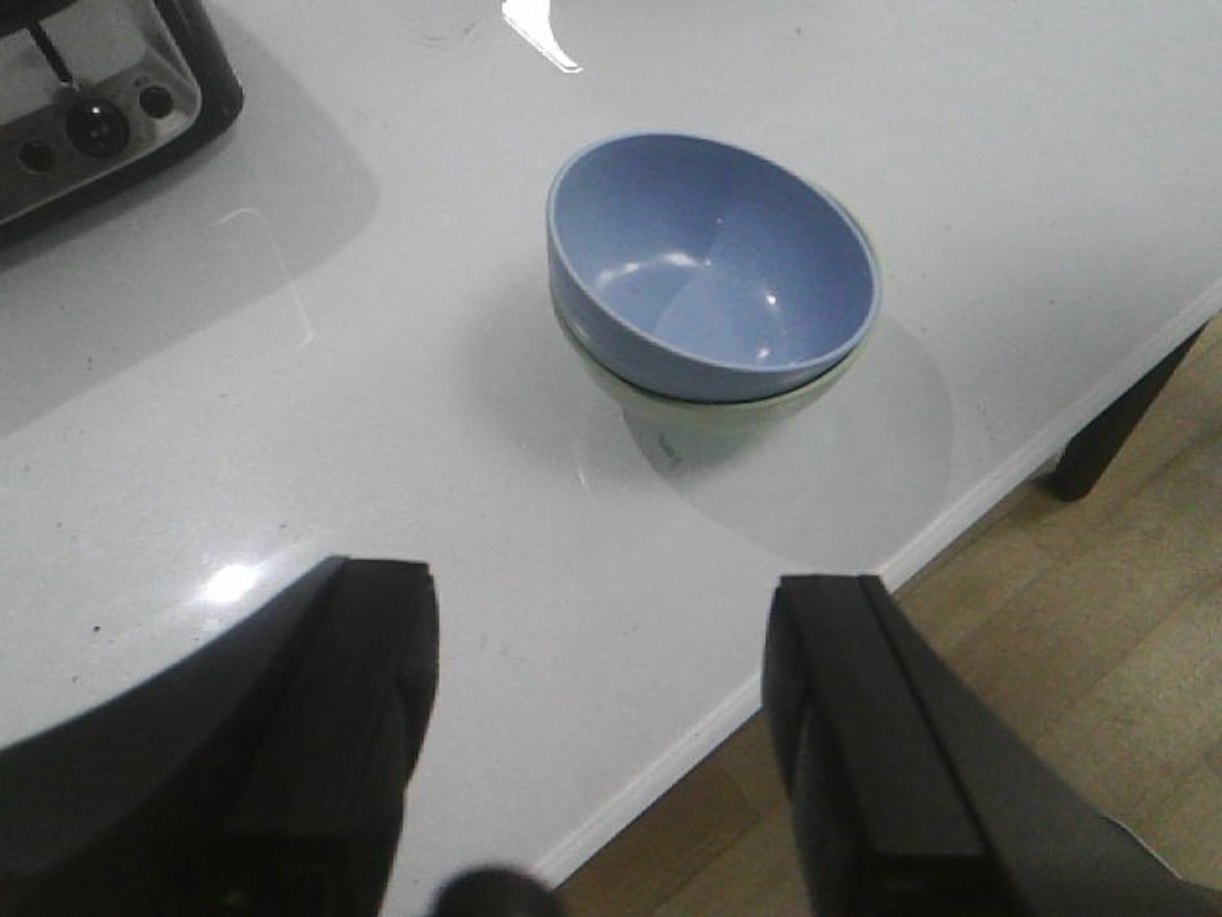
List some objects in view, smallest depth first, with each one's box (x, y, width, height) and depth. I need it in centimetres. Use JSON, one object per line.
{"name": "blue bowl", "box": [546, 134, 334, 269], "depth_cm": 42.4}
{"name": "black silver toaster", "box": [0, 0, 242, 245], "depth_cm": 44.6}

